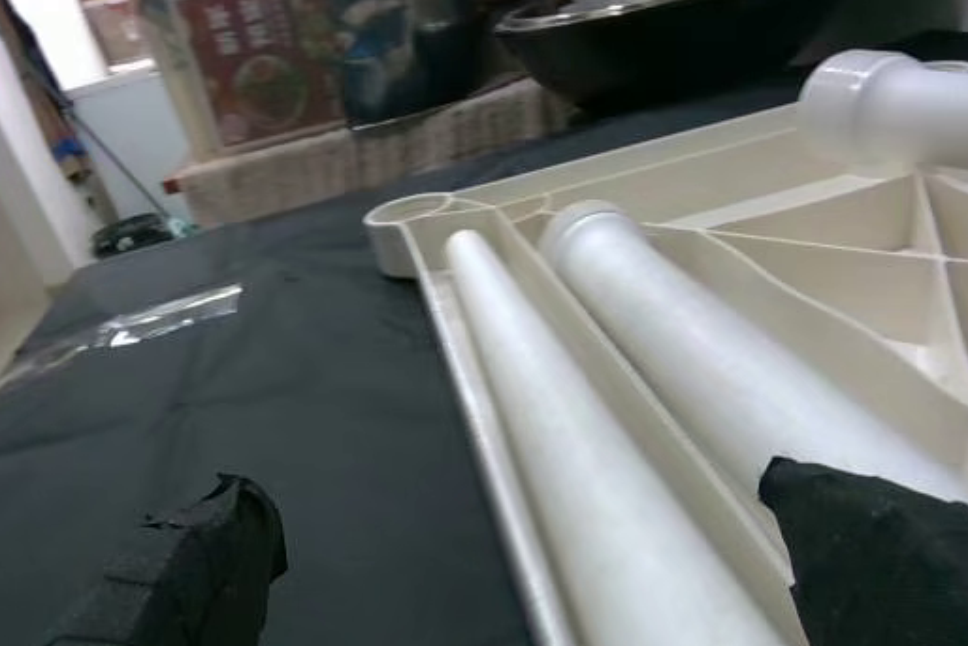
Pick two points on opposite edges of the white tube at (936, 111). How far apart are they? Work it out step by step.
Actual size ≈ 3.7 cm
Endpoints: (931, 163), (940, 73)
Size in pixels = sqrt((940 - 931)^2 + (163 - 73)^2) = 90 px
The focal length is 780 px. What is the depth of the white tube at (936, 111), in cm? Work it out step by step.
Depth = focal length * actual size / size in pixels = 780 * 3.7 / 90 = 32.1 cm
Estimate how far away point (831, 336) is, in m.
0.244
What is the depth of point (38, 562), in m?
0.279
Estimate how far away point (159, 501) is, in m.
0.297
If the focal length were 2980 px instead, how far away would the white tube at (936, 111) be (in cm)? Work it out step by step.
Depth = focal length * actual size / size in pixels = 2980 * 3.7 / 90 = 122.5 cm
